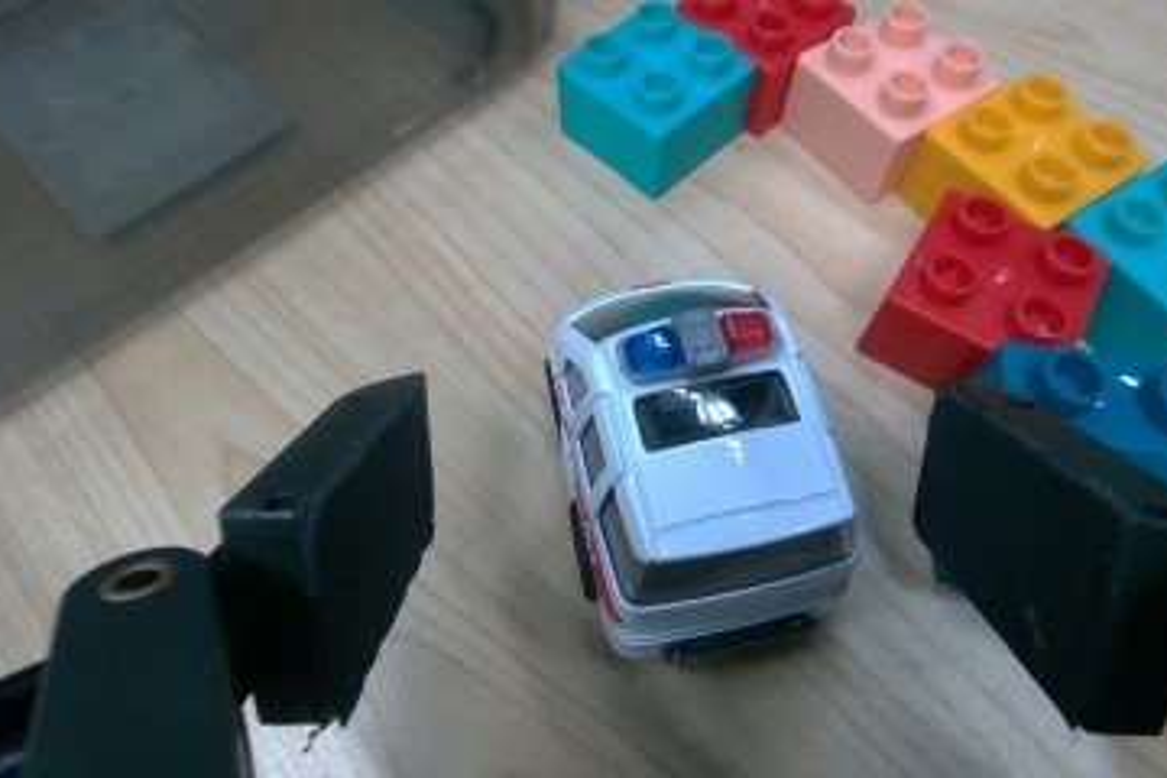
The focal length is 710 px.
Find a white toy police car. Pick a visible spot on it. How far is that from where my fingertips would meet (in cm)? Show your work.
Where the fingertips would meet: pixel (660, 429), depth: about 11.2 cm
White toy police car: pixel (698, 471), depth: about 9.0 cm
Ahead = object depth - fingertip depth = 9.0 - 11.2 = -2.2 cm
Right of the fingertips: about 0.3 cm
Down from the fingertips: about 0.4 cm
Total distance = sqrt(ahead^2 + right^2 + down^2) = sqrt((-2.2)^2 + 0.3^2 + 0.4^2) = 2.3 cm
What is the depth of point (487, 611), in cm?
11.9
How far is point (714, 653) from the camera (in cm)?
11.5
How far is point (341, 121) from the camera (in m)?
0.171
